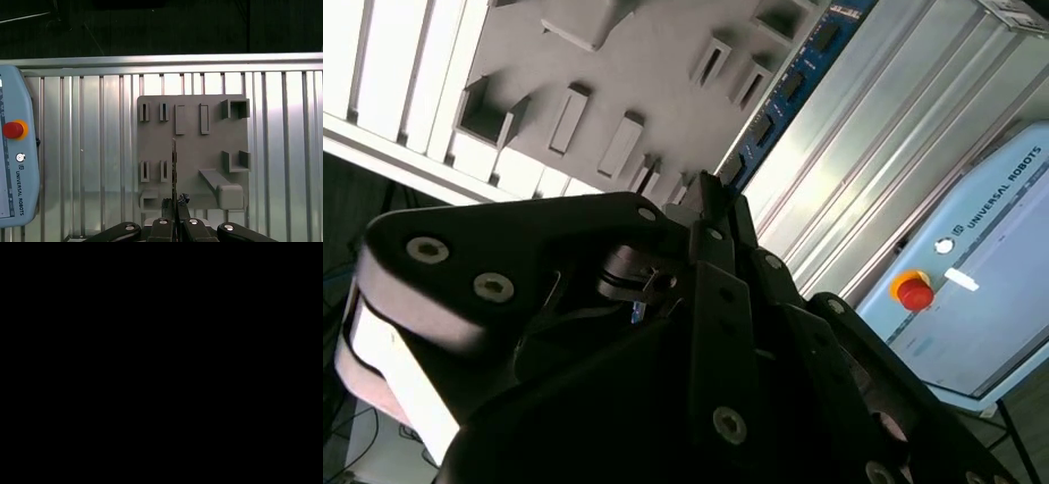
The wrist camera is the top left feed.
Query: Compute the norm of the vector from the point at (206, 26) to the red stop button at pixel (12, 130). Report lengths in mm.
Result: 1150 mm
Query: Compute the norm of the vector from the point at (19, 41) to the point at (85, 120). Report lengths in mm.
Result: 1183 mm
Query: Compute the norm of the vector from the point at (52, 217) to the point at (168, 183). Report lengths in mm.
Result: 236 mm
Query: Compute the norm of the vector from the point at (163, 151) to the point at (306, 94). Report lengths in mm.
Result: 298 mm
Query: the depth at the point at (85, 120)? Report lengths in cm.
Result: 38.8 cm
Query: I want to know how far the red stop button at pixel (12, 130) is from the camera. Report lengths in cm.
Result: 33.5 cm
